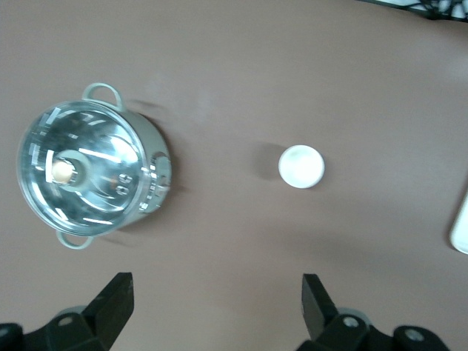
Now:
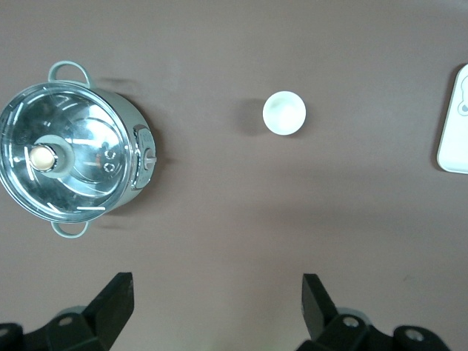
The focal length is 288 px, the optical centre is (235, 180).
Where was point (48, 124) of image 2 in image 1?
[75, 136]
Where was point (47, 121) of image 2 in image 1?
[74, 134]
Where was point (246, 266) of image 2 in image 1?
[237, 306]
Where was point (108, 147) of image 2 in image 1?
[126, 165]
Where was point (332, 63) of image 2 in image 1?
[357, 123]
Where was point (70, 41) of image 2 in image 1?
[112, 61]
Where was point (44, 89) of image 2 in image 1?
[76, 106]
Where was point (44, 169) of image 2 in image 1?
[61, 183]
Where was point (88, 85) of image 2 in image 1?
[117, 108]
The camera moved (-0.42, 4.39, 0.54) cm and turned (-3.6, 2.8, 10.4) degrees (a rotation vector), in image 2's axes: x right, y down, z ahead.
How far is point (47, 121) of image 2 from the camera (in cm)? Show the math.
Same point in image 1: (74, 134)
Lens distortion: small
Without the rotation = (74, 134) rotated by (3.6, -2.8, -10.4) degrees = (46, 146)
Shift in y = 146 - 121 = 25 px
Pixels from centre = 146 - 180 = -34 px
Depth = (focal length * move down - pixels from centre * move ahead) / shift = (288 * 4.39 - (-34) * 0.54) / 25 = (1264.32 - (-18.36)) / 25 = 1282.68 / 25 = 51.3 cm
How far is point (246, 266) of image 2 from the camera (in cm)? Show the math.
Same point in image 1: (237, 306)
Lens distortion: small
Without the rotation = (237, 306) rotated by (3.6, -2.8, -10.4) degrees = (244, 284)
Shift in y = 284 - 266 = 18 px
Pixels from centre = 284 - 180 = 104 px
Depth = (focal length * move down - pixels from centre * move ahead) / shift = (288 * 4.39 - 104 * 0.54) / 18 = (1264.32 - 56.16) / 18 = 1208.16 / 18 = 67.1 cm
